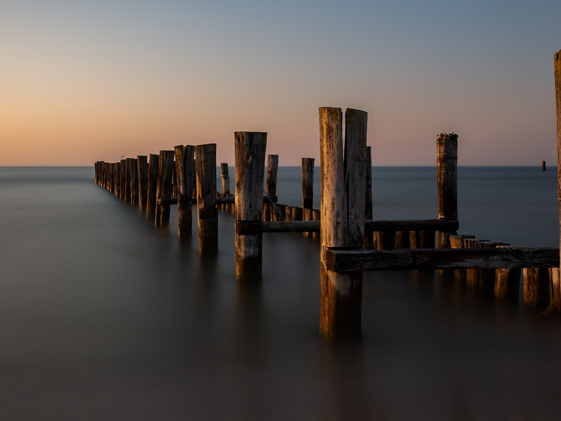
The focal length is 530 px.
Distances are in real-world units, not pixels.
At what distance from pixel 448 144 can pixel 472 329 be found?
291 centimetres

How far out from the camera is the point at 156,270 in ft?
26.5

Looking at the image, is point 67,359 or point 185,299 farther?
point 185,299

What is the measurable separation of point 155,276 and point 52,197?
934 inches

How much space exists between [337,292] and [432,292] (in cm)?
252

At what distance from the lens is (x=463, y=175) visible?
82560 millimetres

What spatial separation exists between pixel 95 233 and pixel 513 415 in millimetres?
11015

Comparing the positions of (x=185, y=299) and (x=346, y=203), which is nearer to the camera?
(x=346, y=203)

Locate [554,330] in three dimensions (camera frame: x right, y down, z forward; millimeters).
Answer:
(2412, 1059, 5269)

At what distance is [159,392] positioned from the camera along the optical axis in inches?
144

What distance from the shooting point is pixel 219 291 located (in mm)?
6697

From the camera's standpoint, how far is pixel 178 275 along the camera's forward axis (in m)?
7.67

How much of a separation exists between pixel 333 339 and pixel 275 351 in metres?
0.51

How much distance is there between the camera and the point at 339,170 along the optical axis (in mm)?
4301

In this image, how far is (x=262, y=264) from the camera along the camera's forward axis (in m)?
8.23

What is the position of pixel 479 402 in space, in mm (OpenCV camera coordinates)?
(1240, 1220, 3711)

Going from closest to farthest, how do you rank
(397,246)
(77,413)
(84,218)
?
(77,413) → (397,246) → (84,218)

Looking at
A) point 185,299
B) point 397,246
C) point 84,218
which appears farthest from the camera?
point 84,218

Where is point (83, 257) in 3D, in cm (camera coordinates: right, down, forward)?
(-361, 88, 928)

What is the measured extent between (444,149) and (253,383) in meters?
4.71

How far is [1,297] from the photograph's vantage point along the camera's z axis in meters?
6.22

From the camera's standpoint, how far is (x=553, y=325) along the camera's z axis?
5.39 m

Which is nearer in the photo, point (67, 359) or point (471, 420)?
point (471, 420)
